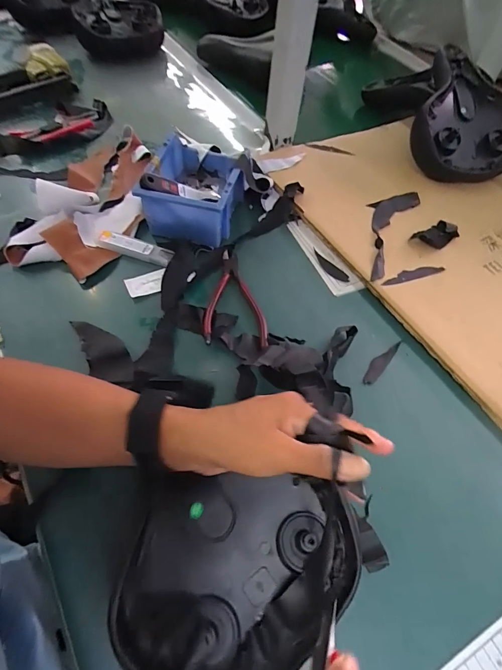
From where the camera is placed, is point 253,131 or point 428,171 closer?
point 428,171

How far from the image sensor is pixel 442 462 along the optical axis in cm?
38.1

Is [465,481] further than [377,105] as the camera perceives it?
No

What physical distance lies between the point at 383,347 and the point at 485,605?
0.851ft

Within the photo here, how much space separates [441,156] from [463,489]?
521 millimetres

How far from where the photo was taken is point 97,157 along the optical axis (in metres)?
0.616

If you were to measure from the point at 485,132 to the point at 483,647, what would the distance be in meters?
0.730

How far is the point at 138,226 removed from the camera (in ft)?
1.713

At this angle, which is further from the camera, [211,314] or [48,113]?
[48,113]

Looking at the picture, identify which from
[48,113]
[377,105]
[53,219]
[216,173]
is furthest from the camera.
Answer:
[377,105]

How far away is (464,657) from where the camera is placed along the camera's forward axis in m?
0.295

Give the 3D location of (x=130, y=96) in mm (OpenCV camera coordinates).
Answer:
(-269, -533, 818)

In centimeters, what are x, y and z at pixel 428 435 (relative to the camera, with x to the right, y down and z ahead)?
(19.2, 10.8, 39.6)

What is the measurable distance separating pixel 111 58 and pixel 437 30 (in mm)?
783

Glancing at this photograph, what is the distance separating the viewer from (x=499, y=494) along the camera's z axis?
367mm

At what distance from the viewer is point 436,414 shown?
40.9 centimetres

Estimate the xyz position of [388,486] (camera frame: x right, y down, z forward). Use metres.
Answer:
(0.137, 0.150, 0.364)

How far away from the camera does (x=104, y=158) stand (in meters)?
0.618

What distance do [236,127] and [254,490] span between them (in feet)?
2.219

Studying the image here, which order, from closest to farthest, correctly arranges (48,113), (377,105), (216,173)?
(216,173) < (48,113) < (377,105)

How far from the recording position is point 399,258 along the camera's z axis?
0.523m

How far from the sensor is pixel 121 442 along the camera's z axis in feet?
0.847

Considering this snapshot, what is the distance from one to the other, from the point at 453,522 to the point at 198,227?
43.8 centimetres
